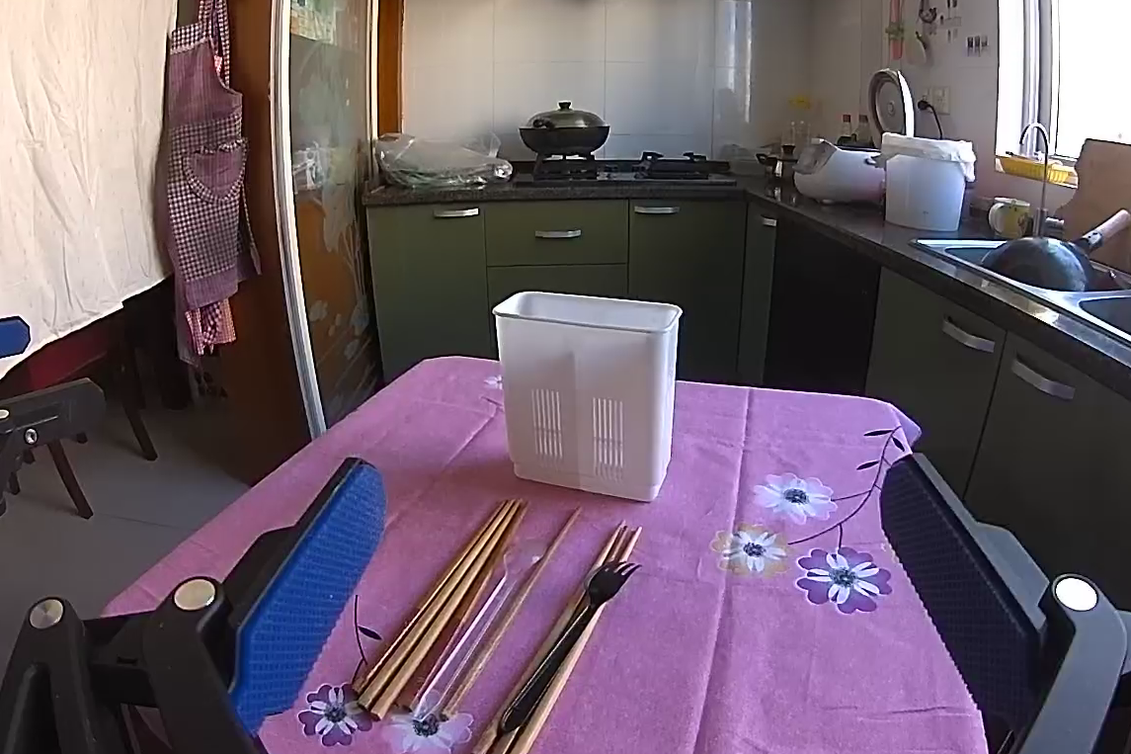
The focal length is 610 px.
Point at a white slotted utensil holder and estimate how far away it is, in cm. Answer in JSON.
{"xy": [588, 391], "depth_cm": 47.0}
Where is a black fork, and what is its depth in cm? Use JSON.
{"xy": [573, 636], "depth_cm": 34.3}
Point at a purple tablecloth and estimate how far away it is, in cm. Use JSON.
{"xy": [729, 712], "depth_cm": 28.4}
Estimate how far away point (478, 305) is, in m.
2.02
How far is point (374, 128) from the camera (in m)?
2.00
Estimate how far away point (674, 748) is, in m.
0.26
